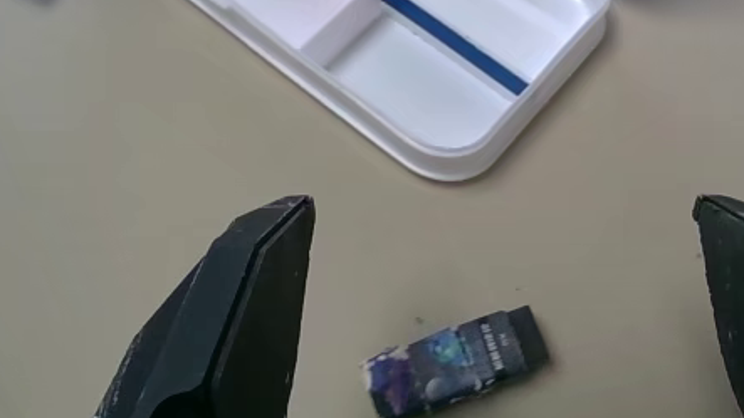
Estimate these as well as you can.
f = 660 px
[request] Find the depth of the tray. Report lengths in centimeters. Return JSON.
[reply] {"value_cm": 20.0}
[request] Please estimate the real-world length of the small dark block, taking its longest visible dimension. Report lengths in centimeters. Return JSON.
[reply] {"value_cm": 4.4}
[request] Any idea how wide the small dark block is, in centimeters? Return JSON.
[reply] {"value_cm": 1.7}
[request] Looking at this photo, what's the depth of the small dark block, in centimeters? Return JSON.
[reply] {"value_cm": 16.0}
